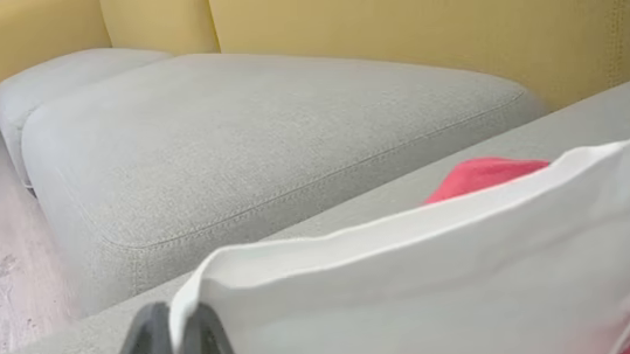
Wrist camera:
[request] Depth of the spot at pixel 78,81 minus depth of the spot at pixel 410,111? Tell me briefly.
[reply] 35.2 inches farther.
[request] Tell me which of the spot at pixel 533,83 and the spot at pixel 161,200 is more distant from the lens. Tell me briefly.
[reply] That would be the spot at pixel 533,83.
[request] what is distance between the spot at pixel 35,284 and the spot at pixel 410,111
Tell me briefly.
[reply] 37.7 inches
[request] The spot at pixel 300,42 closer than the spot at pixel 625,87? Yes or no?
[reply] no
